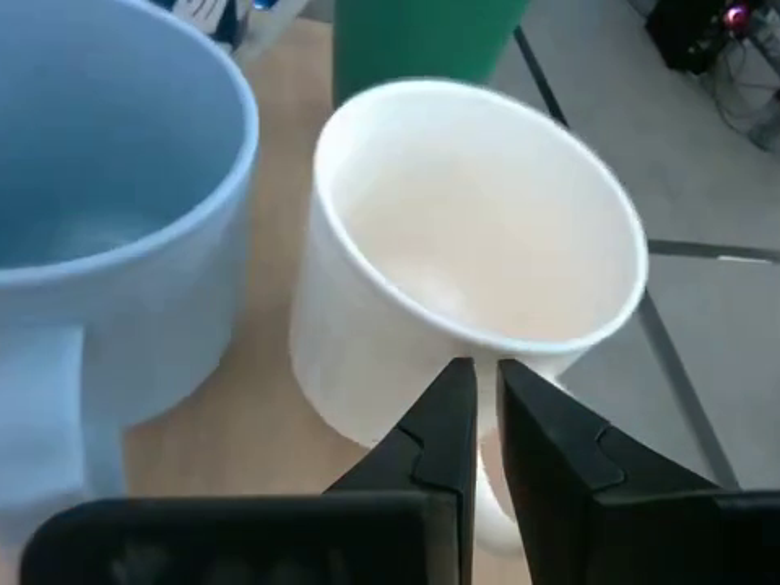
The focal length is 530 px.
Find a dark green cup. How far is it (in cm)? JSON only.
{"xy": [402, 38], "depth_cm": 19.6}
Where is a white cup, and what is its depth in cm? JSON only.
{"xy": [476, 259], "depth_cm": 18.7}
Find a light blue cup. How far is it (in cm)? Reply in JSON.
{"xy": [95, 116], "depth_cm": 14.3}
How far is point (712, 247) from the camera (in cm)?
211.1
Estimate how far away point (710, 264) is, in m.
2.042
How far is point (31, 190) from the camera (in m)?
0.155
